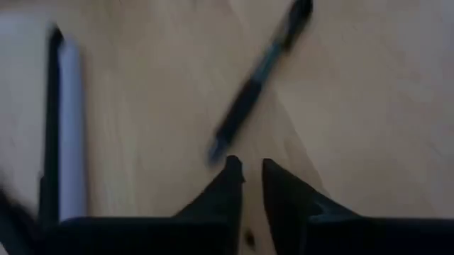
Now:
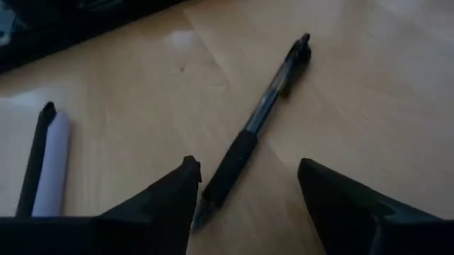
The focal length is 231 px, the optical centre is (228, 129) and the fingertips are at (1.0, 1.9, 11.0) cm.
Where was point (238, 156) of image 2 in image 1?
[245, 102]
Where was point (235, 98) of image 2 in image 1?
[245, 41]
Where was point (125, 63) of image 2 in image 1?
out of view
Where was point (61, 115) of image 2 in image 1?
[72, 45]
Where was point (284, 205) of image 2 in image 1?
[283, 143]
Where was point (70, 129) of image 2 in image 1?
[81, 60]
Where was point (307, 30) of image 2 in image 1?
out of view
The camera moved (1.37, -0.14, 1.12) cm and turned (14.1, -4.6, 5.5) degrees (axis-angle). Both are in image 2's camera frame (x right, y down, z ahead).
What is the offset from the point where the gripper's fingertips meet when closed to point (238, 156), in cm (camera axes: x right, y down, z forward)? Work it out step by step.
In image 1: (245, 102)
Lens distortion: small
Corrected for the turn = (245, 102) rotated by (-14.1, 4.6, -5.5) degrees = (264, 157)
Disparity in x = 264 − 238 = 26 px
Pixels from centre = 264 − 228 = 36 px
Depth = (focal length × move right − pixels from centre × move ahead) / disparity = (231 × 1.37 − 36 × 1.12) / 26 = (316.47 − 40.32) / 26 = 276.15 / 26 = 10.6 cm
Right of the camera = (x − centre x) × depth / focal length = (238 − 228) × 10.6 / 231 = 0.5 cm
Down from the camera = (y − centre y) × depth / focal length = (156 − 129) × 10.6 / 231 = 1.2 cm
Offset = (right, down, depth) − fingertips = (0.5, 1.2, 10.6) − (1.0, 1.9, 11.0) = (-0.5, -0.7, -0.4) cm
Between the fingers? yes
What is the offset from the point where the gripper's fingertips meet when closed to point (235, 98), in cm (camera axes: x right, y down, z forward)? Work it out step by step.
In image 1: (245, 41)
Lens distortion: small
Corrected for the turn = (245, 41) rotated by (-14.1, 4.6, -5.5) degrees = (257, 99)
Disparity in x = 257 − 235 = 22 px
Pixels from centre = 257 − 228 = 29 px
Depth = (focal length × move right − pixels from centre × move ahead) / disparity = (231 × 1.37 − 29 × 1.12) / 22 = (316.47 − 32.48) / 22 = 283.99 / 22 = 12.9 cm
Right of the camera = (x − centre x) × depth / focal length = (235 − 228) × 12.9 / 231 = 0.4 cm
Down from the camera = (y − centre y) × depth / focal length = (98 − 129) × 12.9 / 231 = -1.7 cm
Offset = (right, down, depth) − fingertips = (0.4, -1.7, 12.9) − (1.0, 1.9, 11.0) = (-0.6, -3.6, 1.9) cm
Between the fingers? no
